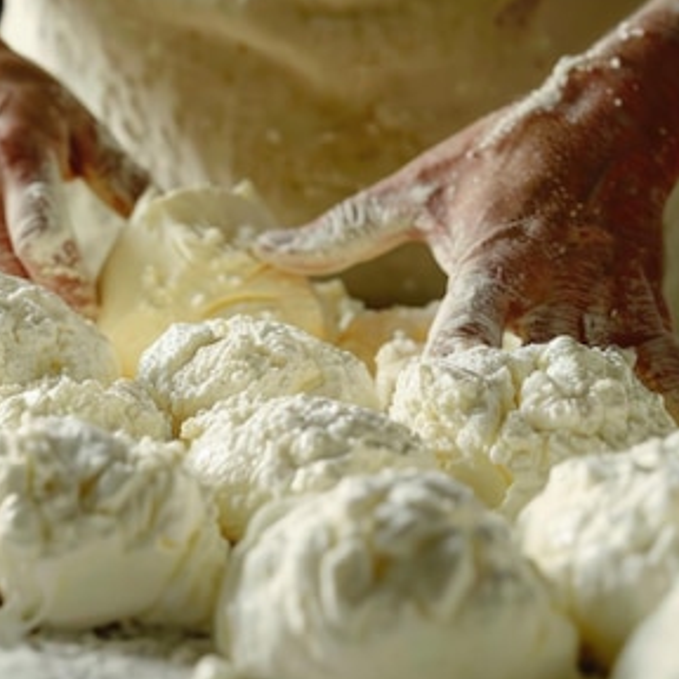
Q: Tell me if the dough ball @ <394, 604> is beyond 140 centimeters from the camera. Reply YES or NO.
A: NO
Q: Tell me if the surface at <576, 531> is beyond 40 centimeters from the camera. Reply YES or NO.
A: YES
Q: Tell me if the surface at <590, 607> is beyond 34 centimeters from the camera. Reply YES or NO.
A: YES
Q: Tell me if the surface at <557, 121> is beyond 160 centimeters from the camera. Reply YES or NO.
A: NO
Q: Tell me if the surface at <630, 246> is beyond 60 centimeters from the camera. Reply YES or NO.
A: YES
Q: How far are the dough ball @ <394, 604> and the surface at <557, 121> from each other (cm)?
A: about 31.7 centimeters
